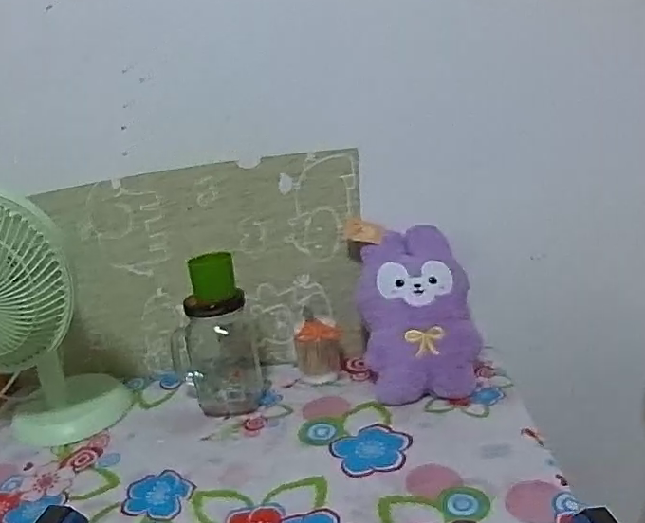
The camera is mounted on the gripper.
What's the depth of the point at column 316, row 9 in this frame (inches)? -> around 27.3in
What's the depth of the point at column 281, row 423 in this frame (inches)? -> around 25.3in
What's the depth of the point at column 469, row 413 in this frame (inches)? -> around 24.4in
What's the depth of the point at column 177, row 59 in this frame (inches)? -> around 27.9in
